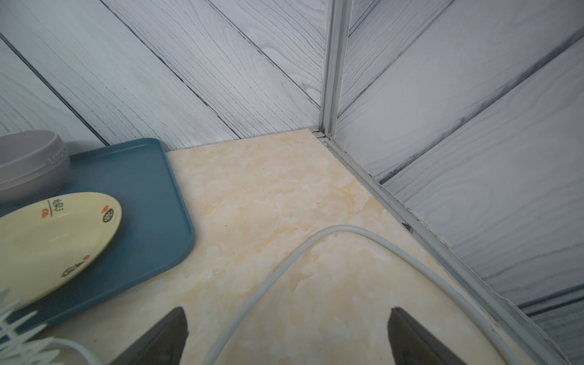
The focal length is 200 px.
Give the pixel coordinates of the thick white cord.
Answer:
(268, 285)

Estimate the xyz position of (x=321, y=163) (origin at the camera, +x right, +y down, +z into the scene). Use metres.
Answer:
(0.053, -0.040, 0.339)

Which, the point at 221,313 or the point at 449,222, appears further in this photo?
the point at 449,222

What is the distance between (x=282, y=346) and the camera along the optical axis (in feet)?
0.511

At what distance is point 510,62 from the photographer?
20.1cm

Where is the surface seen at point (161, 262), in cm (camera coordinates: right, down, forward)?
(-12.7, 6.7, 20.5)

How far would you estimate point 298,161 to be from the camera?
1.132 feet

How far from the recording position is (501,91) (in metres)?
0.211

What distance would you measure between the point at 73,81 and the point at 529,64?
1.855 ft

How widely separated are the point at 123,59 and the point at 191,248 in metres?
0.306

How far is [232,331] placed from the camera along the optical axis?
163mm

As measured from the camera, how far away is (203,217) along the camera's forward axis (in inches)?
10.01

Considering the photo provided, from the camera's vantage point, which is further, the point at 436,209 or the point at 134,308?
the point at 436,209

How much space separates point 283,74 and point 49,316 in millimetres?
434

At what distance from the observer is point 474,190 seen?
0.247 m

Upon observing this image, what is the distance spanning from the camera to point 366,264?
0.676 feet

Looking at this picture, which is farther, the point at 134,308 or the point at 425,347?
the point at 134,308

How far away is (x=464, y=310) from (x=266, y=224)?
199 mm
